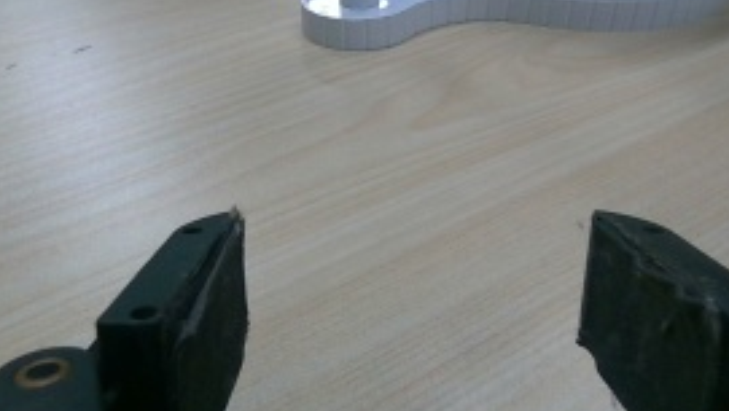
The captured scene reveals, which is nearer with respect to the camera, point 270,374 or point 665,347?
point 665,347

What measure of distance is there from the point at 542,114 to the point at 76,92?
195 millimetres

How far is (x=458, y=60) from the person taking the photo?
26.6 centimetres

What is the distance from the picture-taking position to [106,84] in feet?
0.842

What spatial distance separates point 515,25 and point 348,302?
196 millimetres

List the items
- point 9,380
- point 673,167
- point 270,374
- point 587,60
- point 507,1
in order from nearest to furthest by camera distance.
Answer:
point 9,380, point 270,374, point 673,167, point 587,60, point 507,1

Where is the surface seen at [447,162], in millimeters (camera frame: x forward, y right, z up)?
(206, 29, 15)

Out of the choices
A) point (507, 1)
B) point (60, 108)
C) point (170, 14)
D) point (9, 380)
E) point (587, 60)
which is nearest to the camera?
point (9, 380)

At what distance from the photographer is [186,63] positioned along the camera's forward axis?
10.69 inches

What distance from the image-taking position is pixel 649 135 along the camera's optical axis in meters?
0.216

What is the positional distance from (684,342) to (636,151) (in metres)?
0.151

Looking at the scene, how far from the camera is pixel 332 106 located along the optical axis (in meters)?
0.237

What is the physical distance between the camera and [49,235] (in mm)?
181

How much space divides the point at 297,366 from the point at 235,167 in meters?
0.088

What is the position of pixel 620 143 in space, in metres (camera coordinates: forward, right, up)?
(0.212, 0.093, 0.023)

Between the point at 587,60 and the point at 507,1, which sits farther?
the point at 507,1

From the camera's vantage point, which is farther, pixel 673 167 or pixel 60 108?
pixel 60 108

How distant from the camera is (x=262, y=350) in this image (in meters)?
0.146

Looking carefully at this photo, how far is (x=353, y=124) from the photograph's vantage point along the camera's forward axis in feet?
0.742

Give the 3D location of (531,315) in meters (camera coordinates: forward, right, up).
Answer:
(0.153, 0.044, -0.029)

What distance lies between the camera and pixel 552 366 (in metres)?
0.140

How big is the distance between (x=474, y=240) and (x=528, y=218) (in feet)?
0.066

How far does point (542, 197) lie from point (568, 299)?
0.144ft
